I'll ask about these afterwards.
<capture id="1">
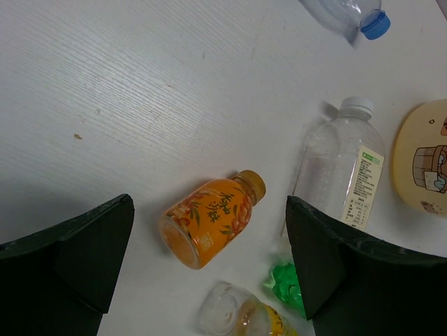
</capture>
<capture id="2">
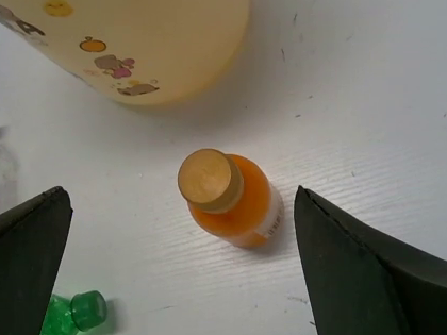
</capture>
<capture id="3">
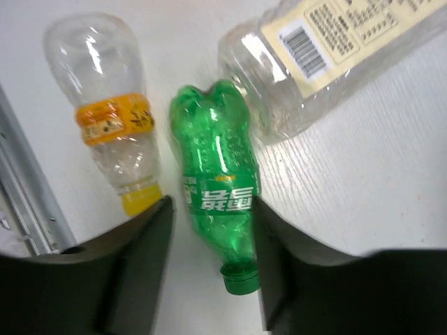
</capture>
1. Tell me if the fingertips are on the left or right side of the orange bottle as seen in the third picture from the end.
Right.
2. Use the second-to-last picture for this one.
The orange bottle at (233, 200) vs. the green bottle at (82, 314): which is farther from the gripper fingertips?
The green bottle.
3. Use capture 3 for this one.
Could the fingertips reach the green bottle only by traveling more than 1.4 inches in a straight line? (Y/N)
Y.
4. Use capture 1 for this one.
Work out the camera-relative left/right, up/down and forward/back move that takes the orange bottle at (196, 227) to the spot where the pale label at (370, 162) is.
Right: 7.9 inches, up: 2.3 inches, forward: 3.4 inches.
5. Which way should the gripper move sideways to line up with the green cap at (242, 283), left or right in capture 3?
Right.
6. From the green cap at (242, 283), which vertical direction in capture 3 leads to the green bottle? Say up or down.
Up.
